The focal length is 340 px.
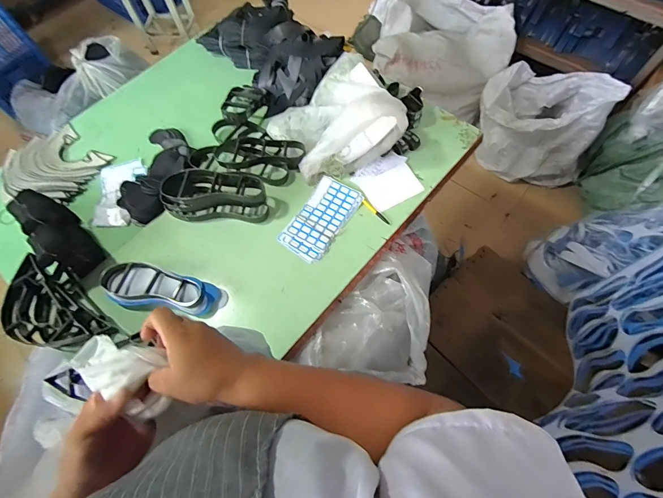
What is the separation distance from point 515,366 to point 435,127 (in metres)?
0.951

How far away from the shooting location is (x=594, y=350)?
103.8cm

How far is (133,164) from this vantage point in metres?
1.000

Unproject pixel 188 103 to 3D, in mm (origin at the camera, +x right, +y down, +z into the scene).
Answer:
(-486, -496, 1168)

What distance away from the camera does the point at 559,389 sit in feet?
3.921

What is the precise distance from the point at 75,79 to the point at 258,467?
2.129 metres

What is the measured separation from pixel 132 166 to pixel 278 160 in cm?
42.9

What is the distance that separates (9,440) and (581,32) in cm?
242.9

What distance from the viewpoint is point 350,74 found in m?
0.961

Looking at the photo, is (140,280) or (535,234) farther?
(535,234)

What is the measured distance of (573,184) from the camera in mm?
1684

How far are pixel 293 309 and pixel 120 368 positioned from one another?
0.483 meters

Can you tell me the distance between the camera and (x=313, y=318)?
2.661 ft

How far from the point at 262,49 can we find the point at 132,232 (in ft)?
2.233

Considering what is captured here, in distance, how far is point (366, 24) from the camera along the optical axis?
227.4cm

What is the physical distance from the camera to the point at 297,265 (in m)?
0.866

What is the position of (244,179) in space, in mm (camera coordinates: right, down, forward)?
(-222, -178, 872)

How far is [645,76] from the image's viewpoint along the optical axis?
53.41 inches

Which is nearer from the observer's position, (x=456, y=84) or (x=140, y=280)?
(x=140, y=280)

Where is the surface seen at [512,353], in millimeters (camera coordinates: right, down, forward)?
(709, 410, 1346)

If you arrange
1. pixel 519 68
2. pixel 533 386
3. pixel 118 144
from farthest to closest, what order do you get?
pixel 519 68, pixel 533 386, pixel 118 144

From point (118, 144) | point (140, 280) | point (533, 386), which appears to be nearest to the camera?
point (140, 280)
